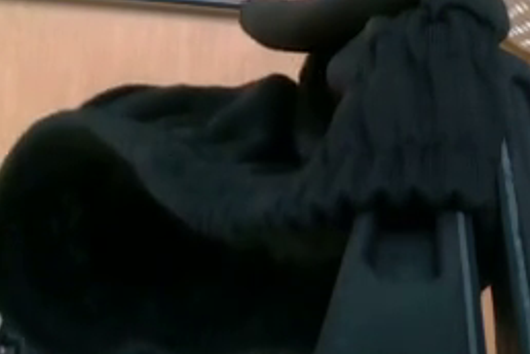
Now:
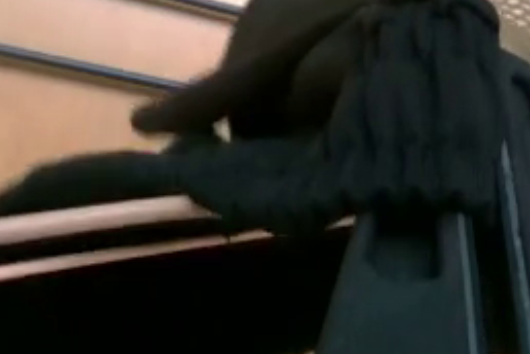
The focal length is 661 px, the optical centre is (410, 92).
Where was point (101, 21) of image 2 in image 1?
out of view
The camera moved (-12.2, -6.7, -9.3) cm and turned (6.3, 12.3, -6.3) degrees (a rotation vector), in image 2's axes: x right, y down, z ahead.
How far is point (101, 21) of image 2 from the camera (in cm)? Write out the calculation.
In image 1: out of view, so can't triangulate
Depth by eye ≈ 111.7 cm
